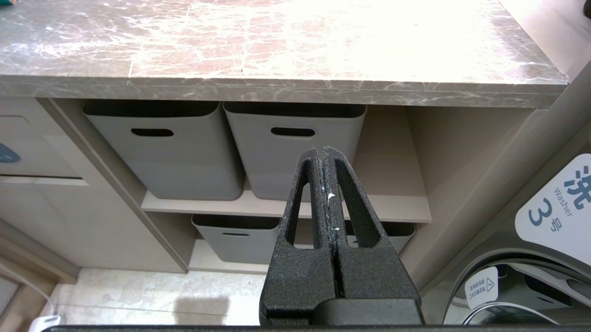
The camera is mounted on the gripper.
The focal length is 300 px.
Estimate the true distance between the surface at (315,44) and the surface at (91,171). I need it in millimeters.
Roughly 529 mm.
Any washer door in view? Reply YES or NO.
YES.
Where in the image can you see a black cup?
Black cup not found.
